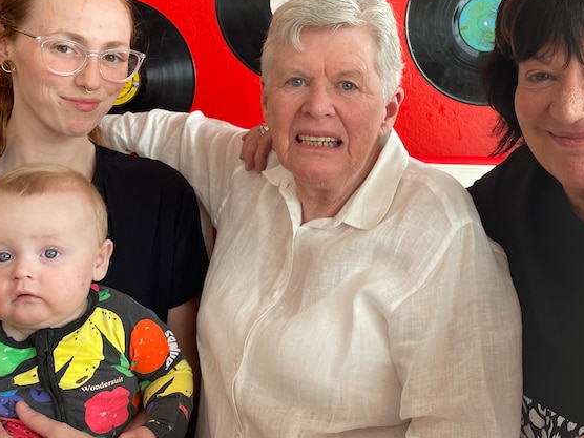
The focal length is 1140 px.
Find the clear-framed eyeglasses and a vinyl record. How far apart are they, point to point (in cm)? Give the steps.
Clear-framed eyeglasses: pixel (79, 57), depth ~ 146.1 cm
Vinyl record: pixel (460, 14), depth ~ 193.7 cm
Difference across the image ~ 55.4 cm
Depth difference = 193.7 - 146.1 = 47.6 cm
Distance = sqrt(difference across the image**2 + depth difference**2) = sqrt(55.4**2 + 47.6**2) = 73.0 cm
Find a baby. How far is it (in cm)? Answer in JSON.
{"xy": [49, 334], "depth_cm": 131.8}
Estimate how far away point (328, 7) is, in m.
1.33
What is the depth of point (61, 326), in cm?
132.7
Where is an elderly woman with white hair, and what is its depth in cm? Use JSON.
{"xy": [341, 271], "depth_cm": 131.4}
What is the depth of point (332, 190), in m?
1.37
